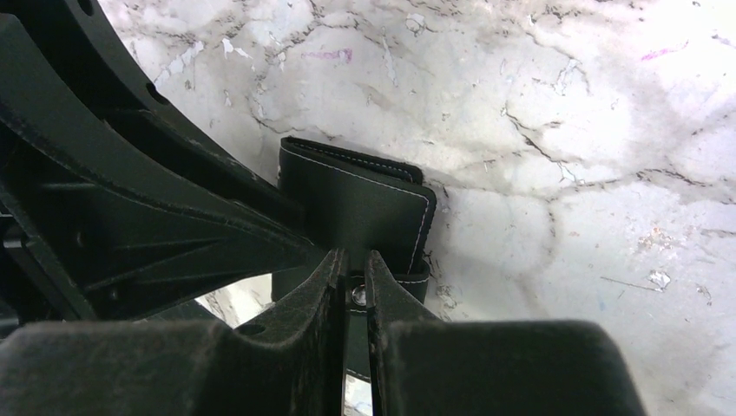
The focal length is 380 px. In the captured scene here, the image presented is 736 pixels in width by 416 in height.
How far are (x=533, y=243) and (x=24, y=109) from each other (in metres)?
0.16

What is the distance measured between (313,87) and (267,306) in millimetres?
136

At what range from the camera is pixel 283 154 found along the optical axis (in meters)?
0.18

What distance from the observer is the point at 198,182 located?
148 millimetres

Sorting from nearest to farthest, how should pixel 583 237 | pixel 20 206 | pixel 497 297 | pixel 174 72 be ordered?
1. pixel 20 206
2. pixel 583 237
3. pixel 497 297
4. pixel 174 72

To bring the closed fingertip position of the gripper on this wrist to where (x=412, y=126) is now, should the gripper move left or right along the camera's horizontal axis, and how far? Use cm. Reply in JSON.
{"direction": "right", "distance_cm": 2.3}

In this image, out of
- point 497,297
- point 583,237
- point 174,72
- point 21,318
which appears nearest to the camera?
point 21,318

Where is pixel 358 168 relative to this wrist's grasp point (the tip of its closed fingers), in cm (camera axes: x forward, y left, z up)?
(0.8, -0.1, 3.6)

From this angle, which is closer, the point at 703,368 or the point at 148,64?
the point at 703,368

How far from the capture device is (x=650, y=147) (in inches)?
4.82

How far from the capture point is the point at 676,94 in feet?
0.38

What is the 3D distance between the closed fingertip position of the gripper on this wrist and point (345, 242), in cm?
2.2

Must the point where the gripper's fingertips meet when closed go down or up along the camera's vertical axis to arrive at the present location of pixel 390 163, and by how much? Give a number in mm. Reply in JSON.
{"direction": "up", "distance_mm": 39}

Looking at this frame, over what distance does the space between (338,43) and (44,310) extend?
145 millimetres

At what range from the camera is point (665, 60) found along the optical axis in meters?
0.12

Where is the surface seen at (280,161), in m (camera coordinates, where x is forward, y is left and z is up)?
(0.179, 0.042, 0.023)

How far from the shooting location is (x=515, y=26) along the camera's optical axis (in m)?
0.13

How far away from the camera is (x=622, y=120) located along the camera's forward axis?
124mm

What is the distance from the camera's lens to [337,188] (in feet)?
0.54

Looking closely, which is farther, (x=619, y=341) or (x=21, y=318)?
(x=619, y=341)

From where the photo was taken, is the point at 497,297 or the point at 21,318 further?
the point at 497,297

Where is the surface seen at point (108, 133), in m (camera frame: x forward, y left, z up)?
(0.103, 0.072, 0.021)

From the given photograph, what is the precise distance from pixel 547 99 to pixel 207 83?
0.555 feet

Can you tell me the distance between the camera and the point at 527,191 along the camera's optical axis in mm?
144

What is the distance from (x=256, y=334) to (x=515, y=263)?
11.7 centimetres

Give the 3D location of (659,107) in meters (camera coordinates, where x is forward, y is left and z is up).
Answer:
(0.119, -0.092, 0.033)

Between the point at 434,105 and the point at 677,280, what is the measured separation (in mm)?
107
